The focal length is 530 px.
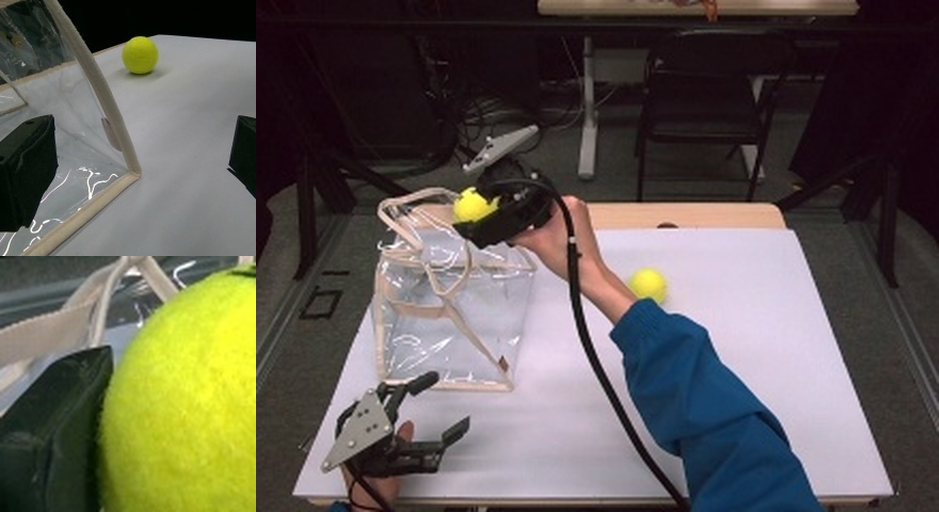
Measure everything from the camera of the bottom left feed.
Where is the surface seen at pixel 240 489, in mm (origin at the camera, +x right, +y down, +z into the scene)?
(14, 13, 66)

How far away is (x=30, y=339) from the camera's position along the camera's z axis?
26.8 centimetres

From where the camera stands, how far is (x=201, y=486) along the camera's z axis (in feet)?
0.225

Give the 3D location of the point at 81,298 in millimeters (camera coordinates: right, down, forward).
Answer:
(-25, -47, 296)

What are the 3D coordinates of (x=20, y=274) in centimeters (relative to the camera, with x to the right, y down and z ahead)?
(-25.5, -27.1, 134.7)

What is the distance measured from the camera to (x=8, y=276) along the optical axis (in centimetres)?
134.4

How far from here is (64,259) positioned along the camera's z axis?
1.372 metres

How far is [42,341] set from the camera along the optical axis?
27.1 centimetres

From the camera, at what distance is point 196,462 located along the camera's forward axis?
0.224 feet

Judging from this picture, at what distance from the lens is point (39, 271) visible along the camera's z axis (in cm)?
134.9

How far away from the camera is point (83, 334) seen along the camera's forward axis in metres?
0.276

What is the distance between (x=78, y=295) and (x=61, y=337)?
35 mm

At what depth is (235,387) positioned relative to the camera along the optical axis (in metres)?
0.066
